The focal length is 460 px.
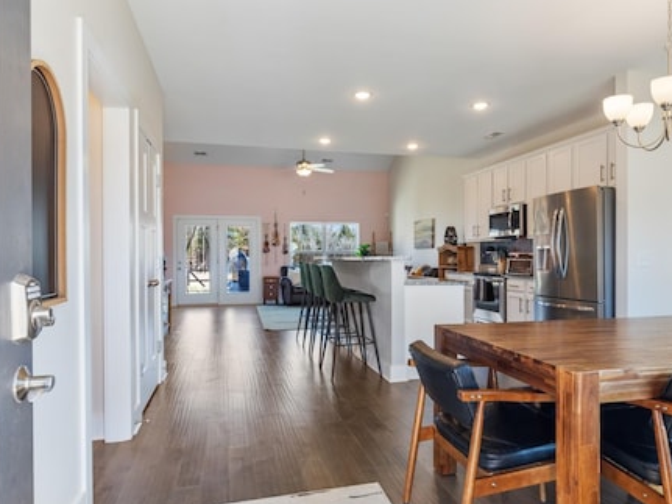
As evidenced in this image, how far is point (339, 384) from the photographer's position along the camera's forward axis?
3907mm

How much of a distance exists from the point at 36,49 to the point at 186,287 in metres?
9.33

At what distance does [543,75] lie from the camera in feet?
12.4

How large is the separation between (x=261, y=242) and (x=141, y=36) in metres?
7.64

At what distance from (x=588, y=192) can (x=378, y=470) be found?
310 cm

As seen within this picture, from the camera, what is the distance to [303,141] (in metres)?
5.99

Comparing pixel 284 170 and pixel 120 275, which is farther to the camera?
pixel 284 170

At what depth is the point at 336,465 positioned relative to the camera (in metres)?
2.37

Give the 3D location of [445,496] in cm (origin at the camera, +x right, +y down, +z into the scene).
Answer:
(50, 111, 205)

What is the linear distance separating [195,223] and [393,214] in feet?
14.9

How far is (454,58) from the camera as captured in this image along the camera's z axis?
11.4ft

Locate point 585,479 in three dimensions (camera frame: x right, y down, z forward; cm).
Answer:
(79, 72, 143)

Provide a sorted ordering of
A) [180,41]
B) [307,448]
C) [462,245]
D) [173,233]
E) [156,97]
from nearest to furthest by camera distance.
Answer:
[307,448] < [180,41] < [156,97] < [462,245] < [173,233]

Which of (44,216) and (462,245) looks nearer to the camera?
(44,216)

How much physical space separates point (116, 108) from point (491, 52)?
8.35 feet

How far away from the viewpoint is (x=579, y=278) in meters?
4.11

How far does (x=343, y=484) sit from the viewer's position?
7.12 ft

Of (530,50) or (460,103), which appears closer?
(530,50)

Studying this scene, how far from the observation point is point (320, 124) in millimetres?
5206

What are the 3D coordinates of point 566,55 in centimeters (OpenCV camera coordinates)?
(169, -143, 342)

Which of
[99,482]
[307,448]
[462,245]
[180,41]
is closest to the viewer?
[99,482]

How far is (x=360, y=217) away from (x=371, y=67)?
25.2 feet

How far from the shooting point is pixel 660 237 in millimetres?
3820
